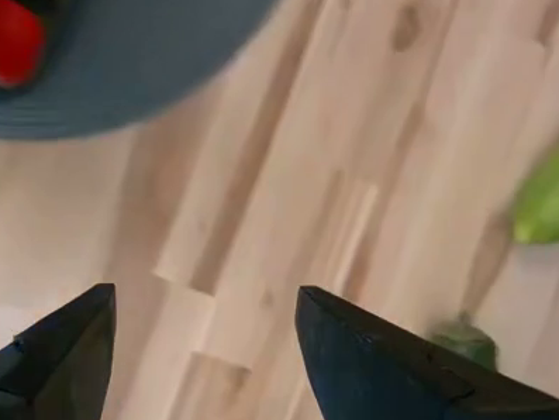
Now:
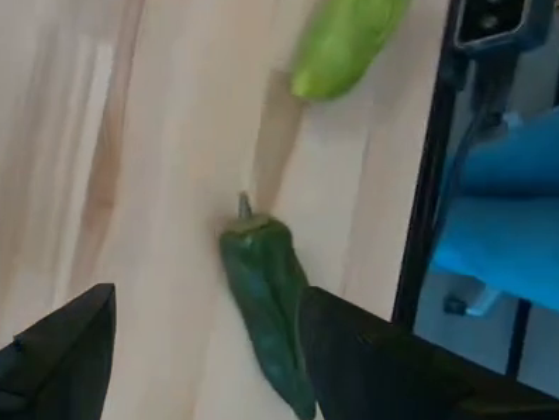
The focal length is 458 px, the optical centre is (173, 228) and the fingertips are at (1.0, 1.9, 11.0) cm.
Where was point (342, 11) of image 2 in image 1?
out of view
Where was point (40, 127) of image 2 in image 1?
[320, 238]
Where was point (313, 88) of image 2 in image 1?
[531, 238]
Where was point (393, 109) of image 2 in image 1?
out of view
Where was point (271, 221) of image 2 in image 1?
[481, 337]
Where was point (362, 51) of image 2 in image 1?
out of view
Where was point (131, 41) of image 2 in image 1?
[391, 182]
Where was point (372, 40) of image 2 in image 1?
out of view
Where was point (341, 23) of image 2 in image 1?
out of view
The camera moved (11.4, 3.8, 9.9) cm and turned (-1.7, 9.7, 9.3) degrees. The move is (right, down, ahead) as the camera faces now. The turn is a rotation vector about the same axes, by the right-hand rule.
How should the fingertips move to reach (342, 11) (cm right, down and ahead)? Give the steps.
In image 1: out of view, so can't triangulate
Estimated depth: about 24.9 cm
Right of the camera: about 9.3 cm
Down from the camera: about -11.9 cm
From the fingertips = (right, down, depth) - fingertips = (9.3, -11.9, 24.9) - (1.0, 1.9, 11.0) = (8.3, -13.8, 13.9) cm
Is that point where the fingertips would close? no
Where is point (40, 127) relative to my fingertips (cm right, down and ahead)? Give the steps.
In image 1: (320, 238)
Lens distortion: small
Without the rotation = (320, 238) rotated by (1.7, -9.7, -9.3) degrees = (237, 207)
Disparity in x = 237 - 40 = 197 px
Pixels from centre = 237 - 173 = 64 px
Depth = (focal length * move right - pixels from centre * move ahead) / disparity = (458 * 11.4 - 64 * 9.9) / 197 = (5221.2 - 633.6) / 197 = 4587.6 / 197 = 23.3 cm
Right of the camera = (x - centre x) * depth / focal length = (40 - 173) * 23.3 / 458 = -6.8 cm
Down from the camera = (y - centre y) * depth / focal length = (127 - 228) * 23.3 / 458 = -5.1 cm
From the fingertips = (right, down, depth) - fingertips = (-6.8, -5.1, 23.3) - (1.0, 1.9, 11.0) = (-7.8, -7.0, 12.3) cm
Is that point where the fingertips would close? no
